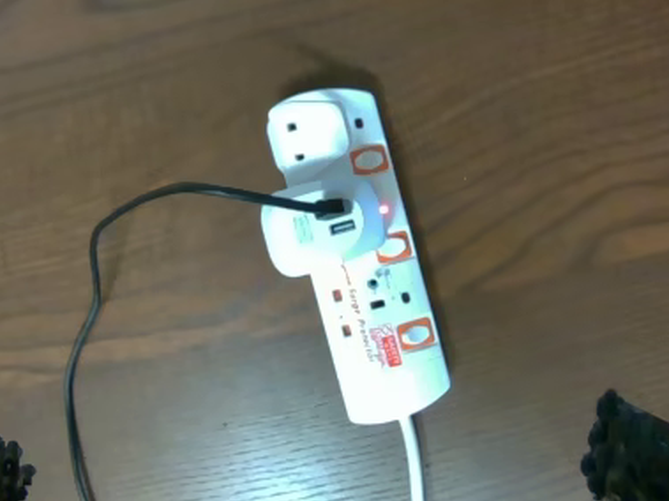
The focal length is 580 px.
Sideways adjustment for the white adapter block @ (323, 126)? About 24 mm right, I think.
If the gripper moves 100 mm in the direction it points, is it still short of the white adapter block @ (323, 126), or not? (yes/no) yes
